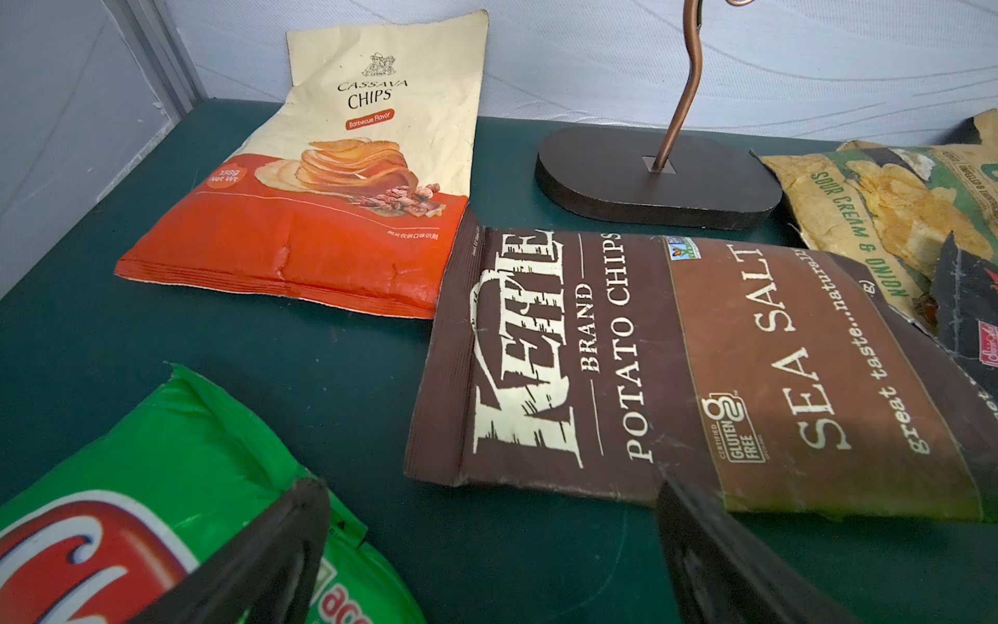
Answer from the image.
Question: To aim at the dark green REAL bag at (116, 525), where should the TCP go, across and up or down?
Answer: Left by 129 millimetres / down by 29 millimetres.

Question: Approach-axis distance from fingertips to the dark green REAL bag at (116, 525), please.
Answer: 12 millimetres.

